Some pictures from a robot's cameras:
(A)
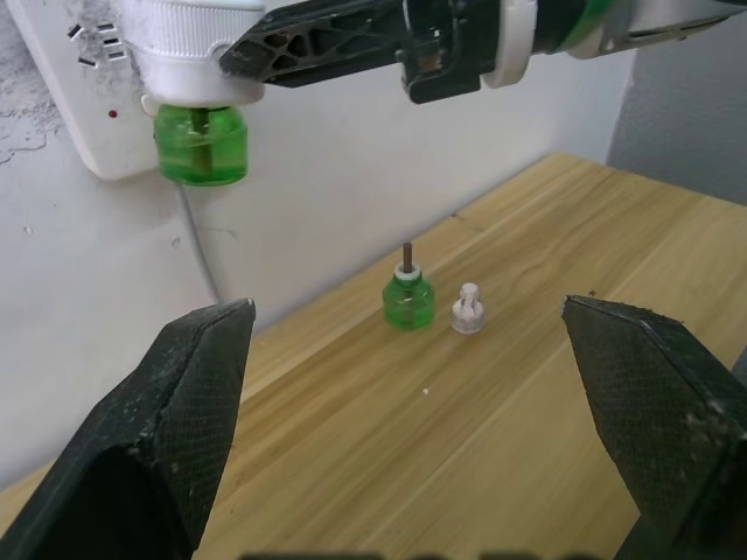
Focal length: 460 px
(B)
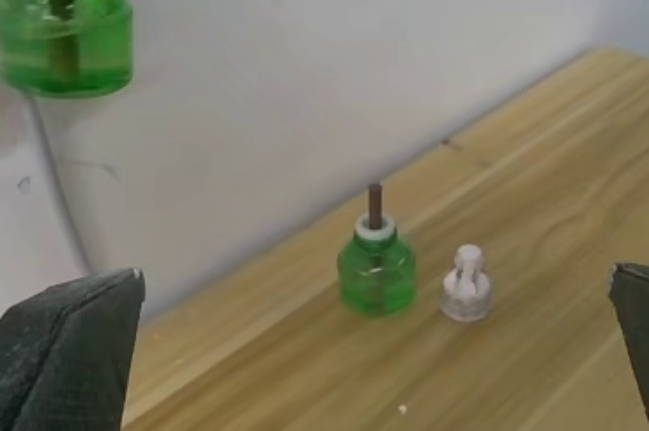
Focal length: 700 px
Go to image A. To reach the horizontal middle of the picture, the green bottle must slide right.
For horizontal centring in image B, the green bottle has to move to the right.
